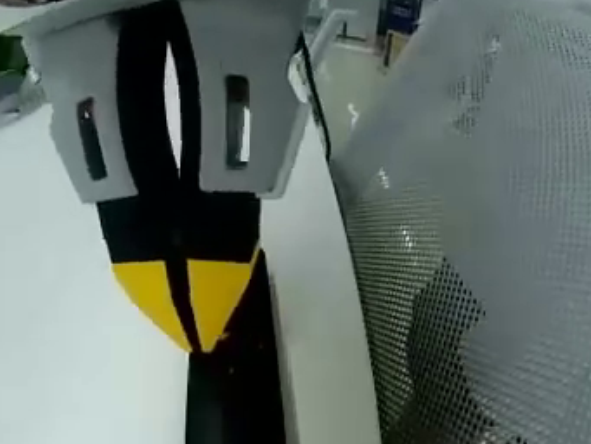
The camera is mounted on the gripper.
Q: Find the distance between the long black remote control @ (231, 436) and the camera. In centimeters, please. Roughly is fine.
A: 11 centimeters.
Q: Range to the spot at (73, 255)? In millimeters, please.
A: 200 millimeters.
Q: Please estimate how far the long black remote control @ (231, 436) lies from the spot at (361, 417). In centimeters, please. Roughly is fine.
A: 6 centimeters.
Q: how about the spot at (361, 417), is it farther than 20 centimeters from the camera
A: Nope.
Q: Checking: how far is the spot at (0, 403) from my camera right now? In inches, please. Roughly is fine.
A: 4 inches.
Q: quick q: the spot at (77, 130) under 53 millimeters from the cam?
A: Nope.
